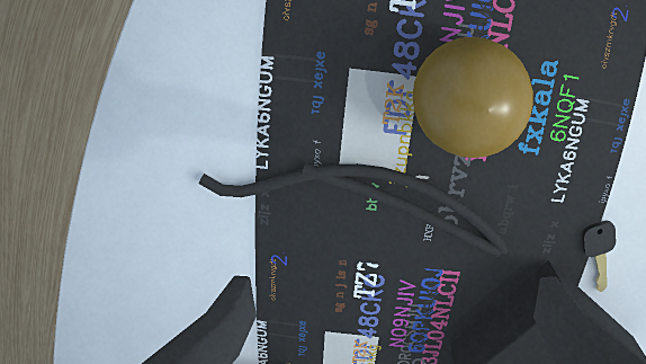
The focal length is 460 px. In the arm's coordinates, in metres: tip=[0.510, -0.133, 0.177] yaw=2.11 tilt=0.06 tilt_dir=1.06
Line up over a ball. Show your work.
Ball: at (473, 97)
Spot straight below the gripper: (387, 141)
Offset right in the picture ≈ 0.034 m
Offset up in the picture ≈ 0.038 m
Picture right, in the arm's axes = (cos(yaw), sin(yaw)) = (cos(2.11), sin(2.11)) = (-0.513, 0.858)
Picture up, in the arm's axes = (-sin(yaw), cos(yaw)) = (-0.858, -0.513)
Move = offset right × picture right + offset up × picture up = 0.034 × (-0.513, 0.858) + 0.038 × (-0.858, -0.513) = (-0.050, 0.010) m
Goal = tip + move = (0.510, -0.133) + (-0.050, 0.010) = (0.460, -0.123) m
Distance to move = √((-0.050)² + 0.010²) = 0.051 m
Lined up before moving (within 0.02 m)? 0.051 ≥ 0.02, so no
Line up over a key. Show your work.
Key: at (599, 248)
Spot straight below the gripper: (387, 141)
Offset right in the picture ≈ 0.135 m
Offset up in the picture ≈ -0.070 m
Picture right, in the arm's axes = (cos(yaw), sin(yaw)) = (cos(2.11), sin(2.11)) = (-0.513, 0.858)
Picture up, in the arm's axes = (-sin(yaw), cos(yaw)) = (-0.858, -0.513)
Move = offset right × picture right + offset up × picture up = 0.135 × (-0.513, 0.858) + (-0.070) × (-0.858, -0.513) = (-0.009, 0.152) m
Goal = tip + move = (0.510, -0.133) + (-0.009, 0.152) = (0.501, 0.019) m
Distance to move = √((-0.009)² + 0.152²) = 0.152 m
Lined up before moving (within 0.02 m)? 0.152 ≥ 0.02, so no
